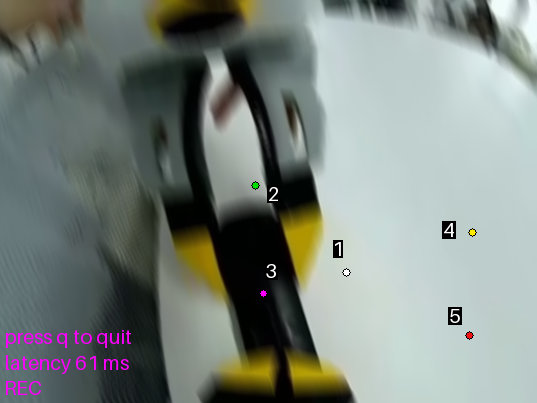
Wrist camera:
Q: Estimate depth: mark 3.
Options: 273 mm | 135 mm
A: 135 mm
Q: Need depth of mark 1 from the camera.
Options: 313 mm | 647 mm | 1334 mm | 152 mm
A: 152 mm
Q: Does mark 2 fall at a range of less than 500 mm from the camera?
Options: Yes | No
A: Yes
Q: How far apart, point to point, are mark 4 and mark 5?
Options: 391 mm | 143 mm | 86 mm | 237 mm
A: 86 mm
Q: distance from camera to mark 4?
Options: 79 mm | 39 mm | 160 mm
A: 160 mm
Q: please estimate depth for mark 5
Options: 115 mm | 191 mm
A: 115 mm
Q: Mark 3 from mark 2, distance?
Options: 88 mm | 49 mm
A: 88 mm
